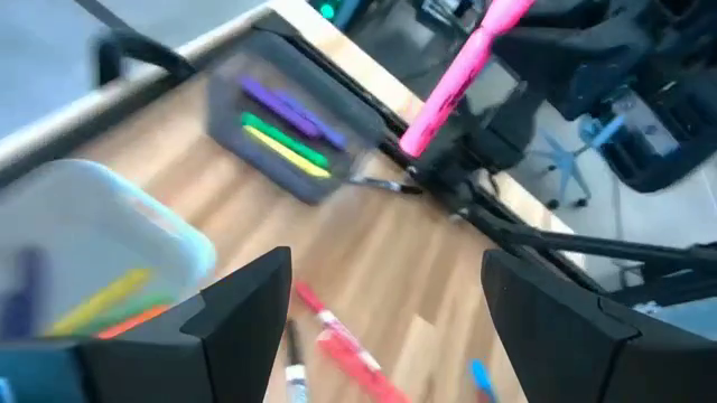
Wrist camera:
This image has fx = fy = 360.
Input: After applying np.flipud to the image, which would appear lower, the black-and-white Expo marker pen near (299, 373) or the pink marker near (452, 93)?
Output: The pink marker.
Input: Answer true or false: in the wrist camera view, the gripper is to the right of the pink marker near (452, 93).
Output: False.
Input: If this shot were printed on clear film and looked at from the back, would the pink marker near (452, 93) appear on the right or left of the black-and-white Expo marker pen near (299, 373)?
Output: Left.
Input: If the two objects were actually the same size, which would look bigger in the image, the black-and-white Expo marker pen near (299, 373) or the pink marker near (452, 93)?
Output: The pink marker.
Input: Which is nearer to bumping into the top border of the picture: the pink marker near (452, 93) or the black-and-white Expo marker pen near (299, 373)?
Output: The pink marker.
